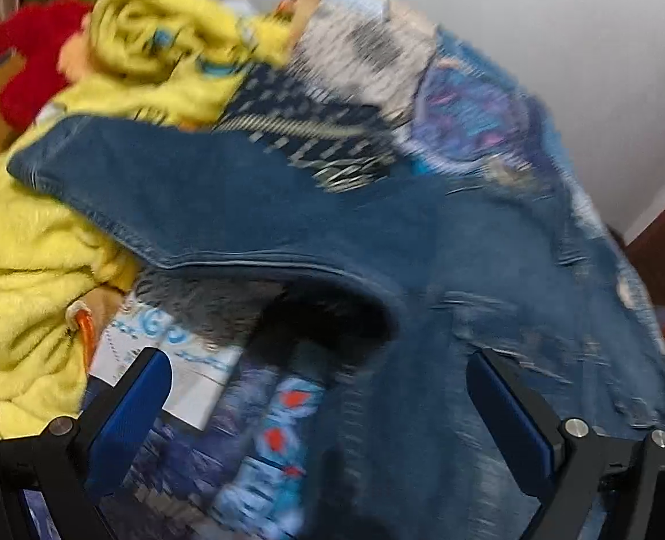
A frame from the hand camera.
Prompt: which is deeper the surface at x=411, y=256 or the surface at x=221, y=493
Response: the surface at x=411, y=256

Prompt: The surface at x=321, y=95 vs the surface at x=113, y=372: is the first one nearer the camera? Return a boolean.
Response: false

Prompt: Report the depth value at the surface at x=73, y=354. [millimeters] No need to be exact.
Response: 205 mm

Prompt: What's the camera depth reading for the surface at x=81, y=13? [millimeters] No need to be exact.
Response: 279 mm

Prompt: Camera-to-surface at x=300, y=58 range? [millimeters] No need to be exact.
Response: 446 mm

